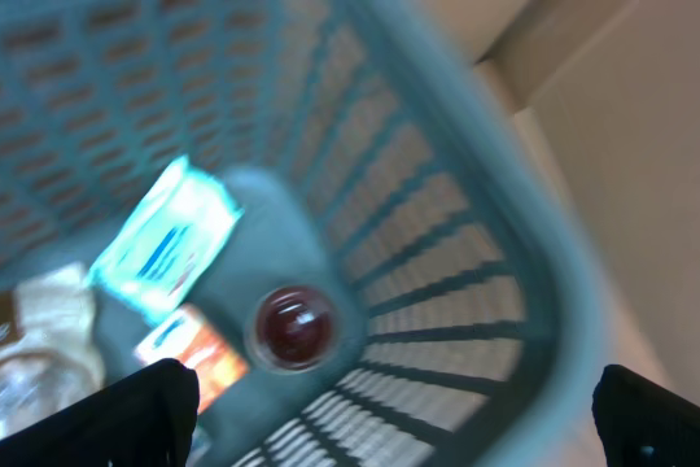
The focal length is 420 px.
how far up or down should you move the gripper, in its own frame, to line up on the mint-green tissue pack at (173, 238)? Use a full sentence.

In the gripper's own frame, the vertical correction needed to align with the mint-green tissue pack at (173, 238) is 0.083 m down.

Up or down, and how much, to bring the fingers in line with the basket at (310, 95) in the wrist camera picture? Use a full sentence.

Relative to where the jaws point in the wrist view, the basket at (310, 95) is 0.029 m up.

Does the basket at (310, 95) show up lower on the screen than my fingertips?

No.

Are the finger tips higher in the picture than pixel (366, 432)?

Yes.

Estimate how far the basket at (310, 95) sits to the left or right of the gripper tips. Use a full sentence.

Relative to the jaws, the side-to-side position of the basket at (310, 95) is 0.059 m to the left.

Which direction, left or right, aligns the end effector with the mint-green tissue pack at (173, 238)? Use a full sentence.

Horizontally, the mint-green tissue pack at (173, 238) is offset from the gripper to the left.

